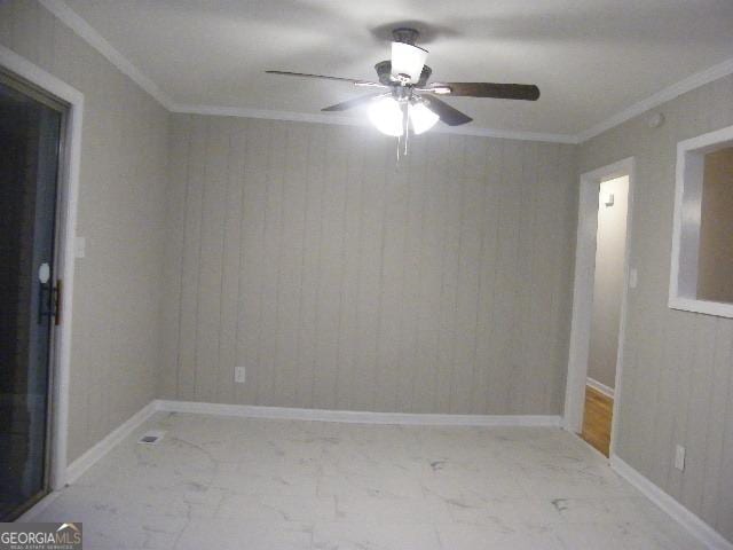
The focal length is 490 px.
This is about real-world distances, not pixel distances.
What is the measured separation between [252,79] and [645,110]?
8.22 ft

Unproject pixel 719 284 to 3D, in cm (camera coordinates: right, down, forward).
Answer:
(244, 7, 337)

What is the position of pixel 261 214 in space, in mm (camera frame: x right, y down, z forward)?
(-821, -471, 3818)

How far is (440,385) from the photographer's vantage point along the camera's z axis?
12.9ft

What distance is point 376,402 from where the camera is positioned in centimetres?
390

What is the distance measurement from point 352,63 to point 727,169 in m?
2.57

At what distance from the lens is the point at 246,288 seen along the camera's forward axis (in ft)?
12.6

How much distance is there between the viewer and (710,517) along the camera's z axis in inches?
94.0

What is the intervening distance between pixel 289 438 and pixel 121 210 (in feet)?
6.20

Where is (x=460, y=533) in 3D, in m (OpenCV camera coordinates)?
(0.46, 1.24, 2.35)

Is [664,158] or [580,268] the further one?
[580,268]

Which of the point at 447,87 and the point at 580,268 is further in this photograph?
the point at 580,268

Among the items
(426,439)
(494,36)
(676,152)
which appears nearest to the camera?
(494,36)

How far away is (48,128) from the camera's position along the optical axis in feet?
7.81

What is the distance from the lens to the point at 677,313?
2.72 metres

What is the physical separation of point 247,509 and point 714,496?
2.29 m

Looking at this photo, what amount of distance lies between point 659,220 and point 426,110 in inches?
66.3

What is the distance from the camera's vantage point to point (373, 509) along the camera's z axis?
2.53 metres

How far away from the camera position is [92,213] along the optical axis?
2.70 m

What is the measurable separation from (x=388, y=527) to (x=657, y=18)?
2.60 metres

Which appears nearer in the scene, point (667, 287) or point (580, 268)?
point (667, 287)

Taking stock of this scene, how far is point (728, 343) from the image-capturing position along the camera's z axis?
2348mm

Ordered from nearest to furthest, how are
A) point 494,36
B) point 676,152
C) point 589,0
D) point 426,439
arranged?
point 589,0
point 494,36
point 676,152
point 426,439
